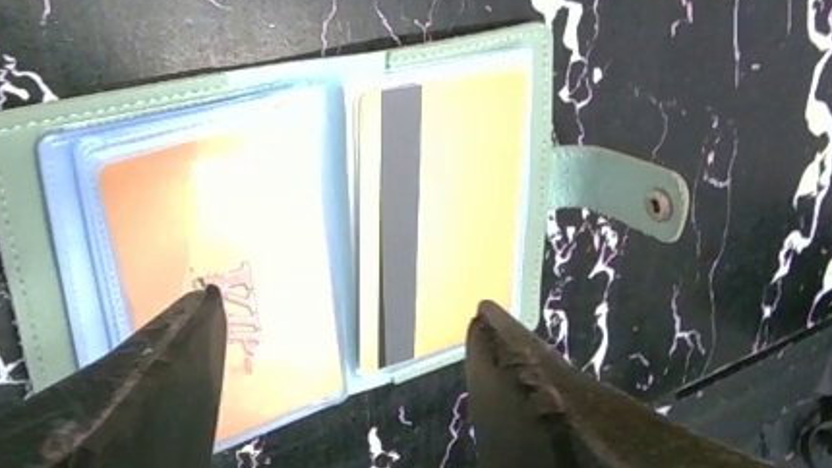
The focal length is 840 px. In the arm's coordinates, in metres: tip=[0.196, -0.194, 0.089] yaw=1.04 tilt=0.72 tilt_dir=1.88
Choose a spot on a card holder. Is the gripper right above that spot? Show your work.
Card holder: pixel (285, 180)
Where the gripper would land: (207, 204)
Error right in the picture ≈ 0.020 m
Error up in the picture ≈ 0.003 m
Picture right, in the arm's axes = (cos(yaw), sin(yaw)) = (cos(1.04), sin(1.04)) = (0.506, 0.862)
Picture up, in the arm's axes = (-sin(yaw), cos(yaw)) = (-0.862, 0.506)
Move = error right × picture right + error up × picture up = 0.020 × (0.506, 0.862) + 0.003 × (-0.862, 0.506) = (0.008, 0.019) m
New position = tip + move = (0.196, -0.194) + (0.008, 0.019) = (0.204, -0.175) m
Distance to move = √(0.008² + 0.019²) = 0.021 m
Lined up (within 0.02 m)? 0.021 ≥ 0.02, so no
